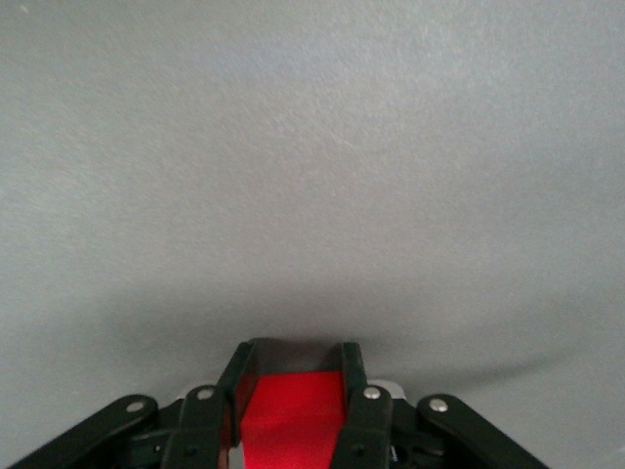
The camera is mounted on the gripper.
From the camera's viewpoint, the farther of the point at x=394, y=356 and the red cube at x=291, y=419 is the point at x=394, y=356.
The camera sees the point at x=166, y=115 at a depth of 5.9 inches.
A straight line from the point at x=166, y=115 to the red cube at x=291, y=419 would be 4.8 inches long.
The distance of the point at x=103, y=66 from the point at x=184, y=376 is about 5.1 inches.
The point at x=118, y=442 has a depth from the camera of 3.9 inches.
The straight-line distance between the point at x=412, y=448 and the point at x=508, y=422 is 3.3 inches.
